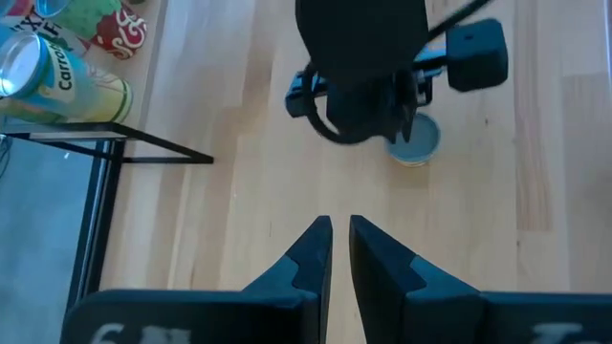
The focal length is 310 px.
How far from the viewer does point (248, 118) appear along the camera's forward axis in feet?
1.603

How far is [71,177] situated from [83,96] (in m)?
1.942

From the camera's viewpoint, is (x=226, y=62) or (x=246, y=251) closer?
(x=246, y=251)

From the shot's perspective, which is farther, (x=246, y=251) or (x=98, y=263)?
(x=98, y=263)

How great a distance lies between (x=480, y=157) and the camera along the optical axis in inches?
14.50

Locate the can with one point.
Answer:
(417, 145)

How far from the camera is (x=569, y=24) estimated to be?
363mm

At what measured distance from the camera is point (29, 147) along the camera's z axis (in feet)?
6.679

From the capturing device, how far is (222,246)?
464mm

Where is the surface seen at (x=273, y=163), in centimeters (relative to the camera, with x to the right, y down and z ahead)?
(-5.3, -1.7, 46.0)

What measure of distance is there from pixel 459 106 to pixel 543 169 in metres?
0.117

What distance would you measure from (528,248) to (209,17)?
0.600 m

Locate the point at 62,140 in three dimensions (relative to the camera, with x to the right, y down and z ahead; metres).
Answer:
(-0.332, -0.046, 0.413)

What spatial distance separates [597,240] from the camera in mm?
318

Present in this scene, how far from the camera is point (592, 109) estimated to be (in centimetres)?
34.0

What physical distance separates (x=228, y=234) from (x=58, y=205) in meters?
1.952

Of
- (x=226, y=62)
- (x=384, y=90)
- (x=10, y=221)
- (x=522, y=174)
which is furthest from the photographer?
(x=10, y=221)

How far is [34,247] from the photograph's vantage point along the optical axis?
6.037 ft
